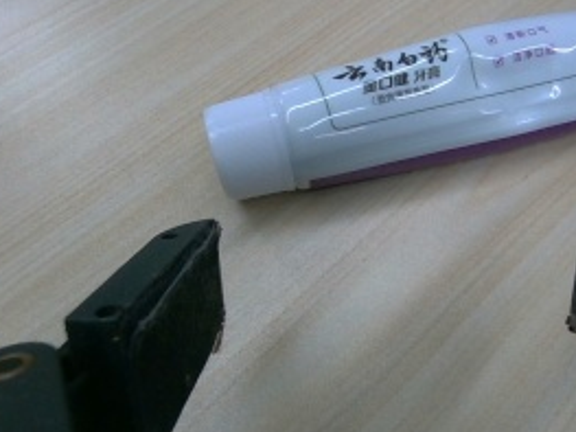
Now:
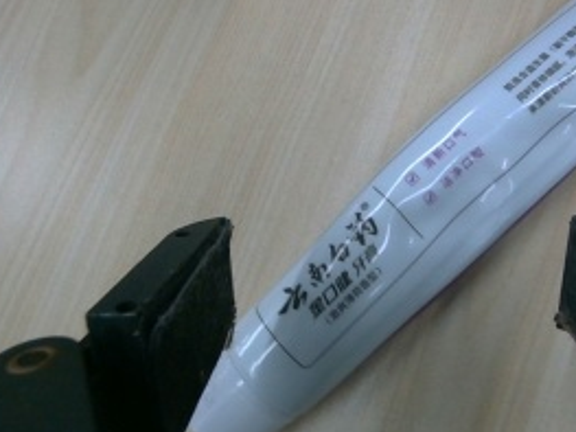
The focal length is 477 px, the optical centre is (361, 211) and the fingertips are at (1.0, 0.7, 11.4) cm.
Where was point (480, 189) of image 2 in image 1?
[538, 81]
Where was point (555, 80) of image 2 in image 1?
out of view
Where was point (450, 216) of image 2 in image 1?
[506, 86]
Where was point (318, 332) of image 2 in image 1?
[362, 106]
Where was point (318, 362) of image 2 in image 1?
[351, 130]
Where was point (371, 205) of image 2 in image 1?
[449, 43]
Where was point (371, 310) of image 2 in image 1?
[413, 115]
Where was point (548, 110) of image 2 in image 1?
out of view
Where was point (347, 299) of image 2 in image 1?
[397, 93]
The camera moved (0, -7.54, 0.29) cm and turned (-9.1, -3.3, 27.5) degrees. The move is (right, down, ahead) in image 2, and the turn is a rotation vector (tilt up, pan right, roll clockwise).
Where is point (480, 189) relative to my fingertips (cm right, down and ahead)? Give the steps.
In image 1: (538, 81)
Lens distortion: small
With the camera's turn undone = (538, 81) rotated by (9.1, 3.3, -27.5) degrees = (476, -88)
Parallax in y = -88 - 189 = -277 px
Pixels from centre = -88 - 211 = -299 px
Depth = (focal length * move down - pixels from centre * move ahead) / parallax = (477 * (-7.54) - (-299) * 0.29) / (-277) = (-3596.58 - (-86.71)) / (-277) = -3509.87 / (-277) = 12.7 cm
Right of the camera = (x - centre x) * depth / focal length = (480 - 361) * 12.7 / 477 = 3.2 cm
Down from the camera = (y - centre y) * depth / focal length = (189 - 211) * 12.7 / 477 = -0.6 cm
From the fingertips = (right, down, depth) - fingertips = (3.2, -0.6, 12.7) - (1.0, 0.7, 11.4) = (2.2, -1.3, 1.3) cm
Between the fingers? no
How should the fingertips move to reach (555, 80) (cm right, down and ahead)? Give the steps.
In image 1: out of view, so can't triangulate
Estimated depth ≈ 12.5 cm
Right of the camera = (x - centre x) * depth / focal length = (555 - 361) * 12.5 / 477 = 5.1 cm
Down from the camera = (y - centre y) * depth / focal length = (80 - 211) * 12.5 / 477 = -3.4 cm
From the fingertips = (right, down, depth) - fingertips = (5.1, -3.4, 12.5) - (1.0, 0.7, 11.4) = (4.1, -4.1, 1.1) cm
Between the fingers? no
